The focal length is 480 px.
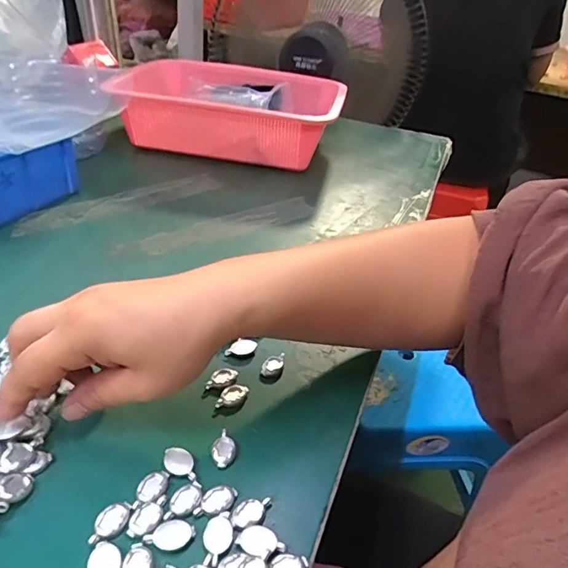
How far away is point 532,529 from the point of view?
0.629ft

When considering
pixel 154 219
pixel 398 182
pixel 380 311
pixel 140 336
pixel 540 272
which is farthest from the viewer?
pixel 398 182

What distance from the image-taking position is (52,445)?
0.883 ft

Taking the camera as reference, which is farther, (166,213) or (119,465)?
(166,213)

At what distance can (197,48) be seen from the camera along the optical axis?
2.437 ft

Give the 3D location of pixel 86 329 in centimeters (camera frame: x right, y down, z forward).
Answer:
(-9.4, 2.2, 22.9)

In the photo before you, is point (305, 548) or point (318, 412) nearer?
point (305, 548)

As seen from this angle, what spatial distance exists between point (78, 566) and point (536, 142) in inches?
53.65

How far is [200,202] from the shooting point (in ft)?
1.733

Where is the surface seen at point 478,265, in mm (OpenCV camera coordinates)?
(118, -11, 289)

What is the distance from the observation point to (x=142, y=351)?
0.232 metres

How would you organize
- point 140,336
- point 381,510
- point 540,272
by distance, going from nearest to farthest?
point 140,336 < point 540,272 < point 381,510

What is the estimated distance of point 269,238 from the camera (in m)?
0.480

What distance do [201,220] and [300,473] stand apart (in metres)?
0.300

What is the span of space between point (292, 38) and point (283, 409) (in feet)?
2.240

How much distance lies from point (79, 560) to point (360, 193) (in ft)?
1.555

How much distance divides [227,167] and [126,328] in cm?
42.3

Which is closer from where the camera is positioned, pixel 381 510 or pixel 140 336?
pixel 140 336

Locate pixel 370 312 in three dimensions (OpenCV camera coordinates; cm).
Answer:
(5.5, 1.8, 29.9)

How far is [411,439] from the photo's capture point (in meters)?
0.631

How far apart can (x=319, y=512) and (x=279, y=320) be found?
103mm

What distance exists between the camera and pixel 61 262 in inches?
16.19

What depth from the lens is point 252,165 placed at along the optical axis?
62.3 centimetres
